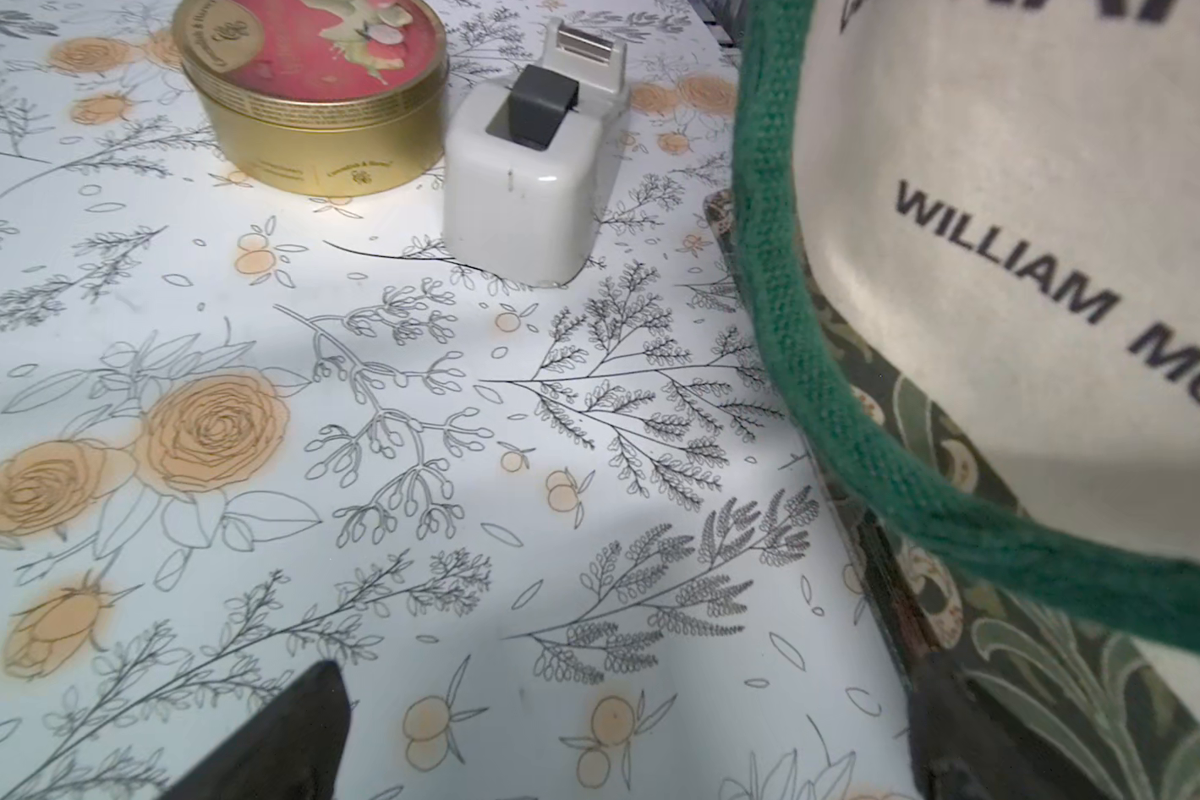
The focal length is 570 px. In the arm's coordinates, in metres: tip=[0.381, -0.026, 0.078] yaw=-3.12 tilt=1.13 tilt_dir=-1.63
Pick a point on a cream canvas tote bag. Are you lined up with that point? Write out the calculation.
Cream canvas tote bag: pixel (1122, 205)
Spot straight below the gripper: (581, 746)
Error right in the picture ≈ 0.062 m
Error up in the picture ≈ 0.051 m
Picture right, in the arm's axes = (cos(yaw), sin(yaw)) = (cos(-3.12), sin(-3.12)) = (-1.000, -0.022)
Picture up, in the arm's axes = (-sin(yaw), cos(yaw)) = (0.022, -1.000)
Move = error right × picture right + error up × picture up = 0.062 × (-1.000, -0.022) + 0.051 × (0.022, -1.000) = (-0.061, -0.052) m
New position = tip + move = (0.381, -0.026) + (-0.061, -0.052) = (0.320, -0.078) m
Length of the move = √((-0.061)² + (-0.052)²) = 0.080 m
Lined up (within 0.02 m)? 0.080 ≥ 0.02, so no
